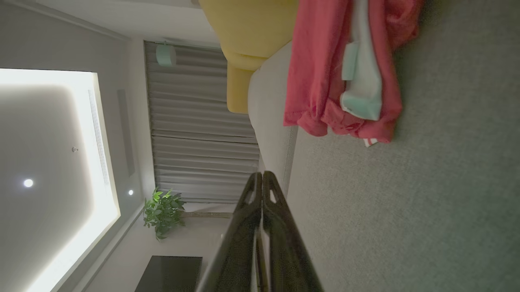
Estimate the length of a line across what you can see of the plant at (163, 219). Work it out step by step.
True span ≈ 72.3 cm
Opposite edges: (163, 238), (164, 194)
Span in pixels = √((164 - 163)² + (238 - 194)²) = 44 px
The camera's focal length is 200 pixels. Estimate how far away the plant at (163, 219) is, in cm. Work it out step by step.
Distance from the camera = focal length × true span / span in pixels = 200 × 72.3 / 44 = 328.6 cm
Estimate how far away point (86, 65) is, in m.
2.404
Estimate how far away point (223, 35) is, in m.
0.923
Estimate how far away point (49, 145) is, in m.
2.126
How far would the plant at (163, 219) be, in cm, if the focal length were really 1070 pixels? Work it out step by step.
Distance from the camera = focal length × true span / span in pixels = 1070 × 72.3 / 44 = 1758.2 cm
